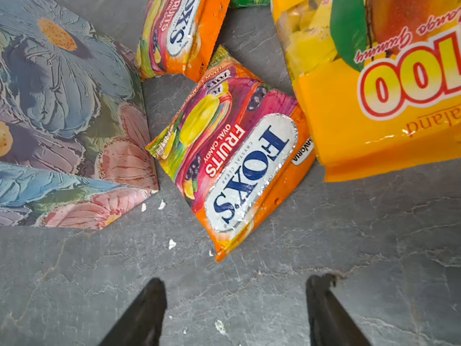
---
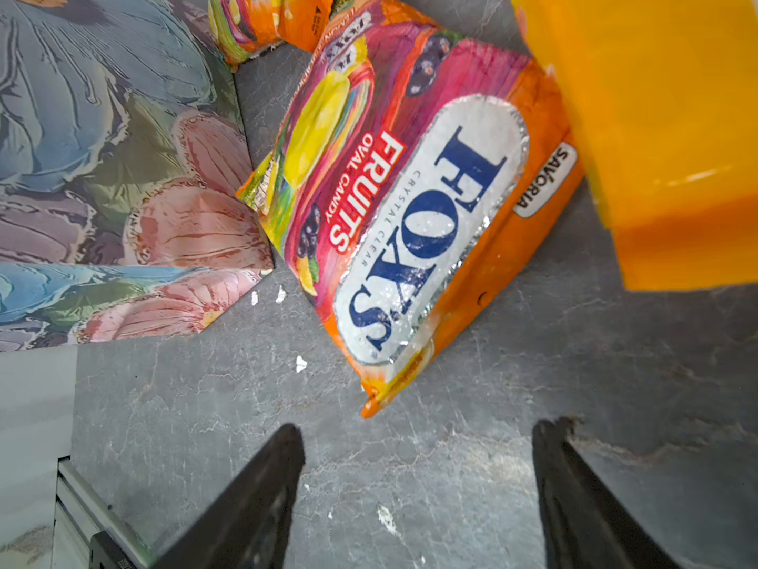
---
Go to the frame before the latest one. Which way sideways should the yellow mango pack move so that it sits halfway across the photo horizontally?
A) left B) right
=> A
